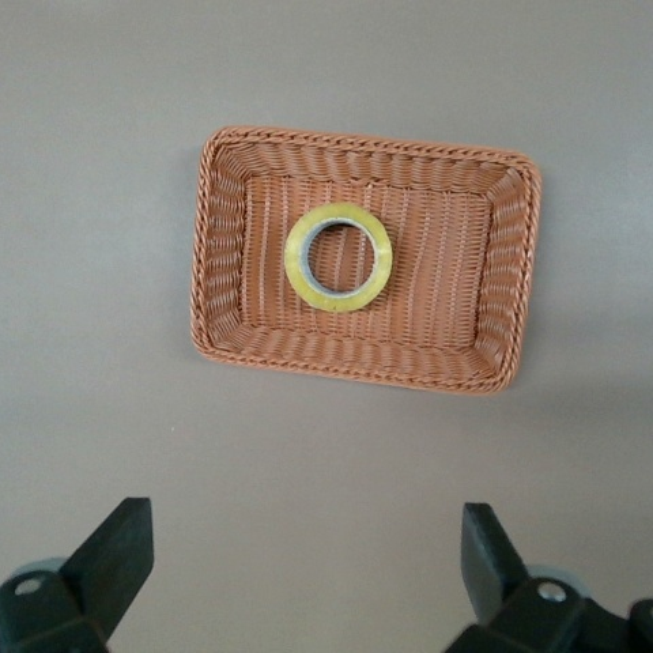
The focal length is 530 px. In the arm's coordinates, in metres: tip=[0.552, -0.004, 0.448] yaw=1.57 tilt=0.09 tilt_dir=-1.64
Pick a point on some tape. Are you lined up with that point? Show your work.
Tape: pixel (324, 216)
Going straight down, the gripper lands at: (368, 357)
Gap right in the image ≈ -0.042 m
Gap up in the image ≈ 0.151 m
Image right, in the arm's axes = (cos(yaw), sin(yaw)) = (cos(1.57), sin(1.57)) = (0.001, 1.000)
Image up, in the arm's axes = (-sin(yaw), cos(yaw)) = (-1.000, 0.001)
Move = gap right × image right + gap up × image up = -0.042 × (0.001, 1.000) + 0.151 × (-1.000, 0.001) = (-0.151, -0.042) m
Target = tip + move = (0.552, -0.004) + (-0.151, -0.042) = (0.401, -0.046) m
Distance to move = √((-0.151)² + (-0.042)²) = 0.157 m
Lined up (within 0.02 m)? 0.157 ≥ 0.02, so no
